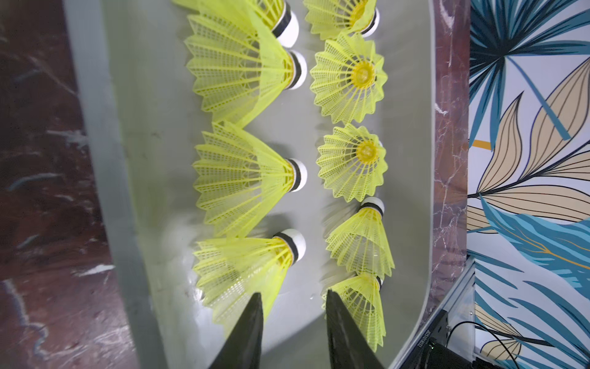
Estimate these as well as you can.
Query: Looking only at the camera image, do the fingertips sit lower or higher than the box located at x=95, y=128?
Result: lower
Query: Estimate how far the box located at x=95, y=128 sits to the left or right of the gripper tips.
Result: left by 2.5 inches
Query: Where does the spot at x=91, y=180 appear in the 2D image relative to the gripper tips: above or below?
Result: above
